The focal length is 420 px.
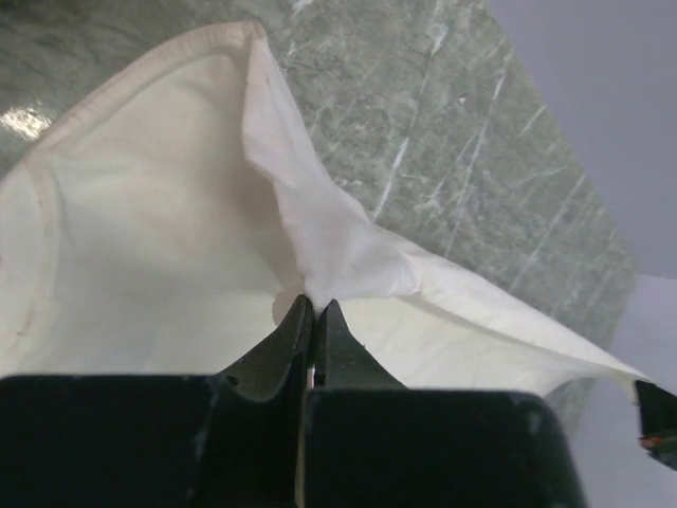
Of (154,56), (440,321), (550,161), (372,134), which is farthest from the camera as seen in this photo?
(550,161)

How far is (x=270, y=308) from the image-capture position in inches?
12.50

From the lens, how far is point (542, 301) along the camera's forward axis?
573 mm

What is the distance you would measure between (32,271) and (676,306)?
0.939m

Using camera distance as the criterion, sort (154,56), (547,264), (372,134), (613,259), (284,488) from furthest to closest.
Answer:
(613,259), (547,264), (372,134), (154,56), (284,488)

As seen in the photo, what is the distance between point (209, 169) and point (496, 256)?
1.157 feet

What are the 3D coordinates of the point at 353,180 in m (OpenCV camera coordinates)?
(0.014, -0.064, 0.346)

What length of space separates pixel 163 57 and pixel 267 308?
18.1 centimetres

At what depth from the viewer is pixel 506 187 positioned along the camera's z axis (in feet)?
1.557

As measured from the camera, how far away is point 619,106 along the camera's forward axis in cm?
45.5

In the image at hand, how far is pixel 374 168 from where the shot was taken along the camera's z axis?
0.357 metres

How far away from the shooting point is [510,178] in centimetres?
47.5

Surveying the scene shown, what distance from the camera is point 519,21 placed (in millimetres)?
411

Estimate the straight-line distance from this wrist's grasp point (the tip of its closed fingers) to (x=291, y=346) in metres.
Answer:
0.053

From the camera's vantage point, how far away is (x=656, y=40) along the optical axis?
37.1cm

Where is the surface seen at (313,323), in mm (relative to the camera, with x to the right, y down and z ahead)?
(-7, 19, 118)

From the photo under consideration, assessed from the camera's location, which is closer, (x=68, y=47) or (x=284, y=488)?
(x=284, y=488)

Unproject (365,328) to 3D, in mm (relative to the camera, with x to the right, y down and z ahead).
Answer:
(26, 66, 380)

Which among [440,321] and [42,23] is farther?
[440,321]

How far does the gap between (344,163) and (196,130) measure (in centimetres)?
12.2

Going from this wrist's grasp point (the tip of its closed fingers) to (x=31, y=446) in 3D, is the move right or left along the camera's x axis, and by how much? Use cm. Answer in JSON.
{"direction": "left", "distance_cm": 1.7}

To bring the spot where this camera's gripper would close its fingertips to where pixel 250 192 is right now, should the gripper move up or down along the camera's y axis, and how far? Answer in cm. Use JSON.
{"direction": "up", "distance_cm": 6.1}

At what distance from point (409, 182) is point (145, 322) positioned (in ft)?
0.822

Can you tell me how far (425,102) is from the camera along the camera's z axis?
0.378m

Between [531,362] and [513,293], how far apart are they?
93mm

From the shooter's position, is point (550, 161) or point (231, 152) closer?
point (231, 152)

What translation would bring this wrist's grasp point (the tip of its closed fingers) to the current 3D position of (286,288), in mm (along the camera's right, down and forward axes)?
(-33, 6, 167)
